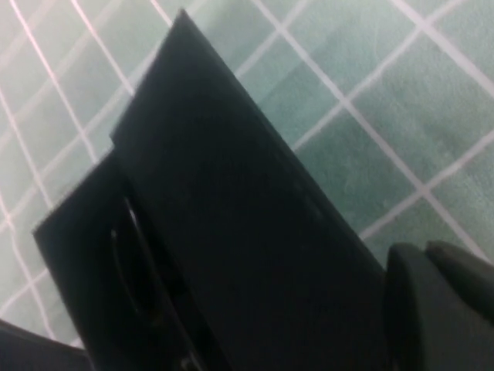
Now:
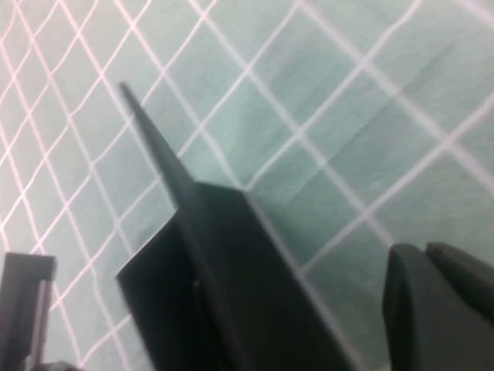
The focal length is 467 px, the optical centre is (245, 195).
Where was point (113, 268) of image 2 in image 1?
[32, 223]
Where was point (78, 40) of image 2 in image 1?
out of view
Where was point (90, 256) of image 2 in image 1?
[8, 211]
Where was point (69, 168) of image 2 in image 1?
out of view
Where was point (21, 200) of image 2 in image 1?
out of view
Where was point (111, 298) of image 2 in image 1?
[30, 252]
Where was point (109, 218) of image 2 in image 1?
[30, 173]
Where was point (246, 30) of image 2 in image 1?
out of view
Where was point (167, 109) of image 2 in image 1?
[93, 65]
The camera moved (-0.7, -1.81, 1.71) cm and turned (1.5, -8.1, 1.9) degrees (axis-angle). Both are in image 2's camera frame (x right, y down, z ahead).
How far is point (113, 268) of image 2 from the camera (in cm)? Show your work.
In image 1: (32, 223)
Lens distortion: small
Without the rotation = (32, 223) rotated by (-1.5, 8.1, -1.9) degrees = (108, 239)
Disparity in y = 239 - 268 = -29 px
Pixels from centre = 239 - 195 = 44 px
Depth = (focal length * move down - pixels from centre * move ahead) / disparity = (467 * (-1.81) - 44 * 1.71) / (-29) = (-845.27 - 75.24) / (-29) = -920.51 / (-29) = 31.7 cm
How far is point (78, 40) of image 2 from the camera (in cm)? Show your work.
In image 1: out of view, so can't triangulate
Depth by eye ~ 38.6 cm
